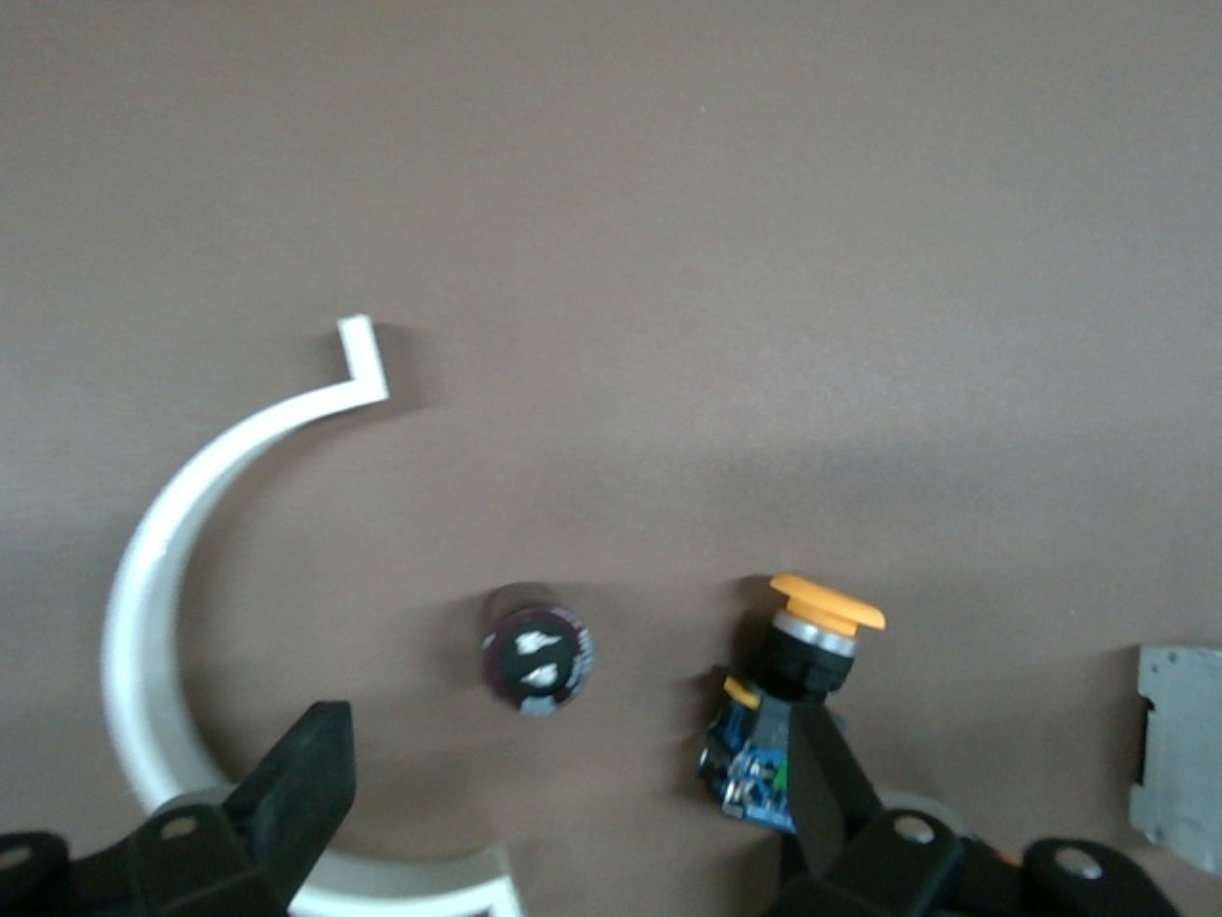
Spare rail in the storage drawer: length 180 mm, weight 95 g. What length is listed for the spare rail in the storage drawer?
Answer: 180 mm
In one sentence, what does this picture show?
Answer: It shows a gripper's view of a few assorted parts, including a white curved piece and a switch with an orange-yellow button, on a brownish surface.
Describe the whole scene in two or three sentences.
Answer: Several objects lie spread out on a plain brownish surface, seen from above with two black gripper fingers at the bottom edge. A white curved piece is on the left, a dark round object with silvery terminals is near the middle, and a push-button switch with an orange-yellow top and blue parts is to its right. A flat grey piece is partly visible at the right edge.
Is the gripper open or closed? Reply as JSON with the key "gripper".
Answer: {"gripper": "open"}
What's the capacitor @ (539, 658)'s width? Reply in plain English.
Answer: Somewhere near 1.1 in.
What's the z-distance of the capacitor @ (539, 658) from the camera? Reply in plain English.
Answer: I'd estimate 7.8 in.
